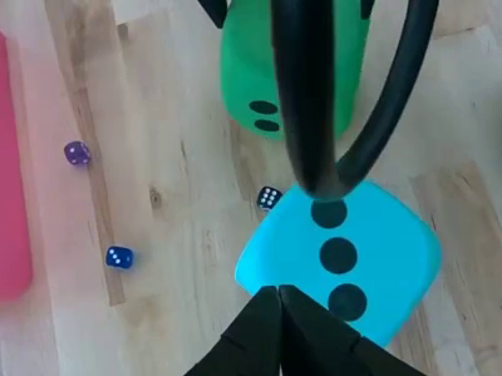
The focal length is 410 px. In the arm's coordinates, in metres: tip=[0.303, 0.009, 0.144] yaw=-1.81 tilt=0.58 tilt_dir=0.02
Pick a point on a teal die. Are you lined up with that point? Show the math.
Teal die: pixel (340, 256)
Where the gripper would land: (299, 310)
Offset right in the image ≈ 0.021 m
Offset up in the image ≈ 0.023 m
Image right, in the arm's axes = (cos(yaw), sin(yaw)) = (cos(-1.81), sin(-1.81)) = (-0.237, -0.972)
Image up, in the arm's axes = (-sin(yaw), cos(yaw)) = (0.972, -0.237)
Move = offset right × image right + offset up × image up = 0.021 × (-0.237, -0.972) + 0.023 × (0.972, -0.237) = (0.017, -0.026) m
New position = tip + move = (0.303, 0.009) + (0.017, -0.026) = (0.320, -0.017) m
Distance to move = √(0.017² + (-0.026)²) = 0.031 m
Lined up (within 0.02 m)? 0.031 ≥ 0.02, so no
